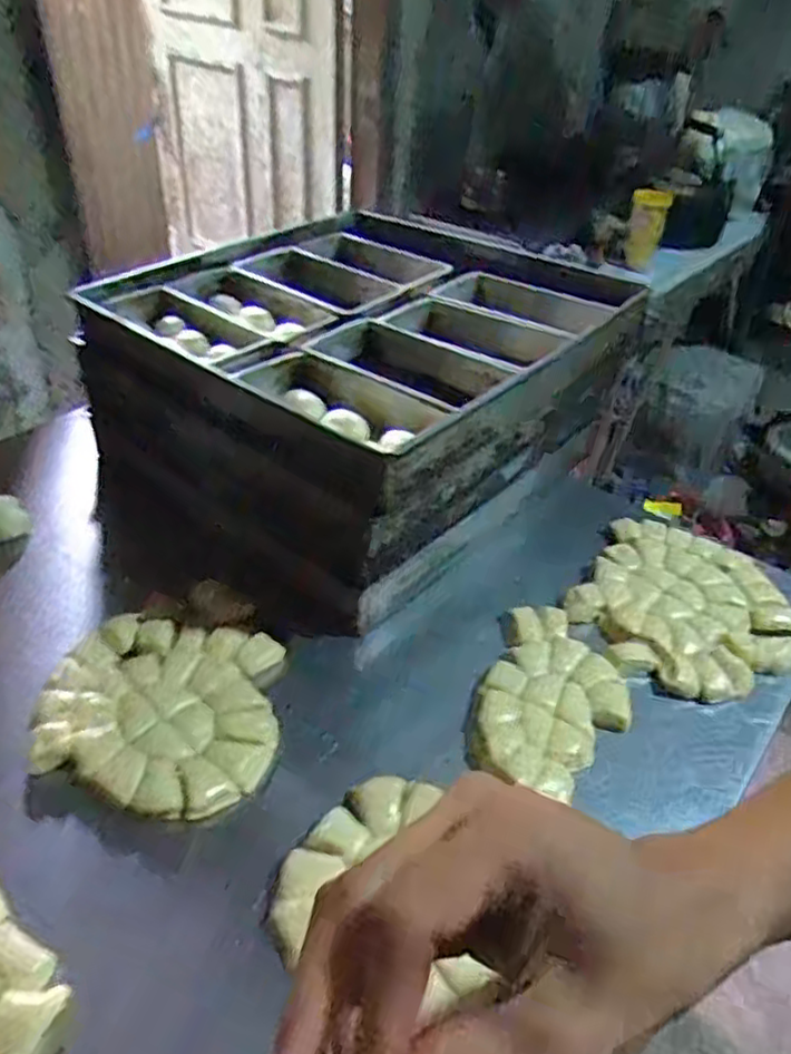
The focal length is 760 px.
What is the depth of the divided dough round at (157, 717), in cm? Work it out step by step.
Opposite edges: (30, 727), (280, 727)
True size ≈ 20.7 cm
Apparent size = 280 - 30 = 250 px
Distance from the camera = focal length * true size / apparent size = 760 * 20.7 / 250 = 62.9 cm
